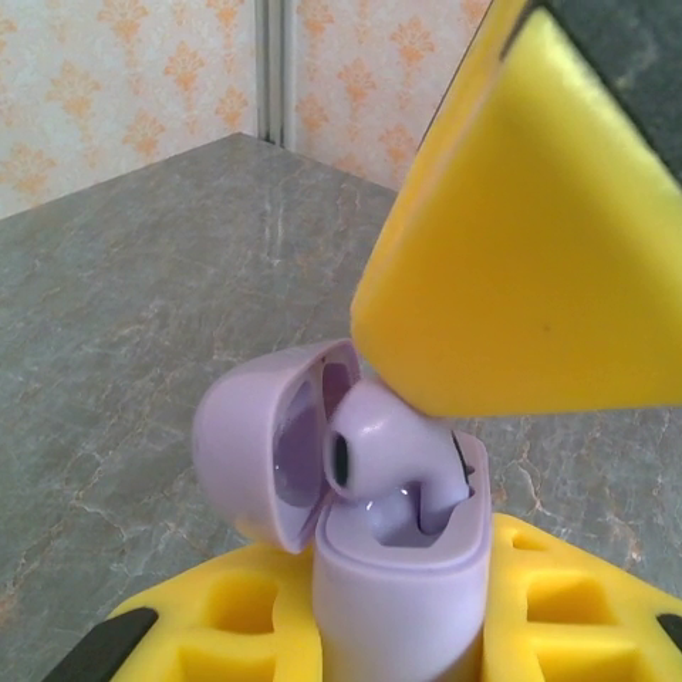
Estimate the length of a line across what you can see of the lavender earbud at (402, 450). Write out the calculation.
Actual size ≈ 1.1 cm
Edge pixels: (375, 496), (424, 415)
Size in pixels = sqrt((424 - 375)^2 + (496 - 415)^2) = 95 px
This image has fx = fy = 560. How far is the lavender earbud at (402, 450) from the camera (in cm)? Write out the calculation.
Depth = focal length * actual size / size in pixels = 560 * 1.1 / 95 = 6.5 cm
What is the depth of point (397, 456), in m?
0.064
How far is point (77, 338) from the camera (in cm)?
43.3
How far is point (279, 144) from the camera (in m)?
0.808
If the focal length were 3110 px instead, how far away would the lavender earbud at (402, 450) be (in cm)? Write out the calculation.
Depth = focal length * actual size / size in pixels = 3110 * 1.1 / 95 = 36.0 cm
